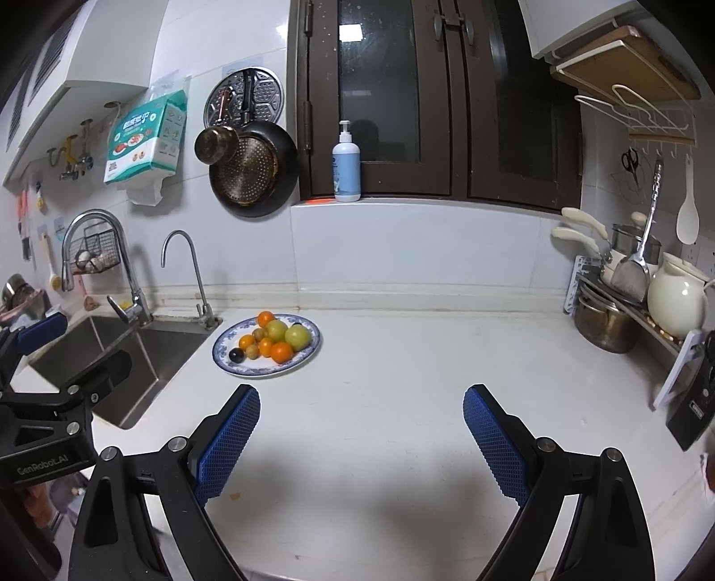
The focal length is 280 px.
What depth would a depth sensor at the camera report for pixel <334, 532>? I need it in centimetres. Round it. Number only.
21

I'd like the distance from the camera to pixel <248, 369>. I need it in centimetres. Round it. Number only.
44

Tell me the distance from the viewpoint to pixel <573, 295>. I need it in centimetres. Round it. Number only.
56

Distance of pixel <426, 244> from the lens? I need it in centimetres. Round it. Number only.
59

